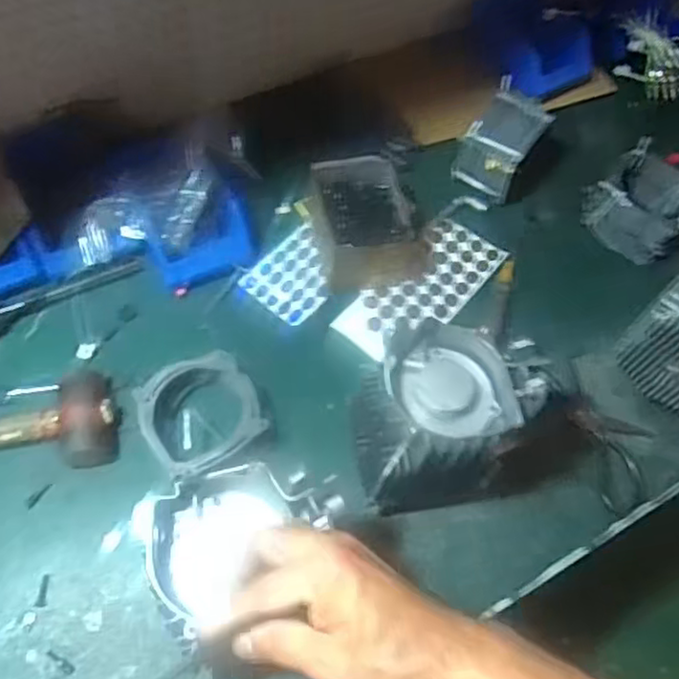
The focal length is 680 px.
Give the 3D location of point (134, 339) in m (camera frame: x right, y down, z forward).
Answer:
(-0.246, -0.001, 0.814)

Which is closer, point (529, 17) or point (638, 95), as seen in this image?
point (529, 17)

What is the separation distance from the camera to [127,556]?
0.70 metres

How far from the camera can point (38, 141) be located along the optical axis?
852 mm

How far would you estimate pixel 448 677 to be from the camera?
0.34 metres

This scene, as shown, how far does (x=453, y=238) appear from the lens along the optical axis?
3.058 ft

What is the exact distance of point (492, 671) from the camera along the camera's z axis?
34.1cm

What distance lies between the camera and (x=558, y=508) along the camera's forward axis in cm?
78.3

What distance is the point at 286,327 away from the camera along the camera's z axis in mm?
835

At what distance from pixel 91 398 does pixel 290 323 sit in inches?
9.78

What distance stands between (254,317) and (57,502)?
30.3cm

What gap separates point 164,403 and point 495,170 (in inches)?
20.10

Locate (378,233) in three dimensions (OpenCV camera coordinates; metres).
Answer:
(0.050, -0.136, 0.877)

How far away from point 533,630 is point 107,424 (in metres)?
1.04

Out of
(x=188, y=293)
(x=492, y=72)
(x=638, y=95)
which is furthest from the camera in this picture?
(x=638, y=95)

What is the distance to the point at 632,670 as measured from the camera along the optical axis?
1.40 metres

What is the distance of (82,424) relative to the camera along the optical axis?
71.1 cm

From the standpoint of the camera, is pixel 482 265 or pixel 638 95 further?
pixel 638 95

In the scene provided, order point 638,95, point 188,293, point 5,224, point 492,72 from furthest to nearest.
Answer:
1. point 638,95
2. point 492,72
3. point 188,293
4. point 5,224

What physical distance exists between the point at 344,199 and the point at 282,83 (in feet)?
0.88

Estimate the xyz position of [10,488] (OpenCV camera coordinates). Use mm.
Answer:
(-347, 157, 716)

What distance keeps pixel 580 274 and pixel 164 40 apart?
2.012 feet

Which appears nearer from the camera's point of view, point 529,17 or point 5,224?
point 5,224
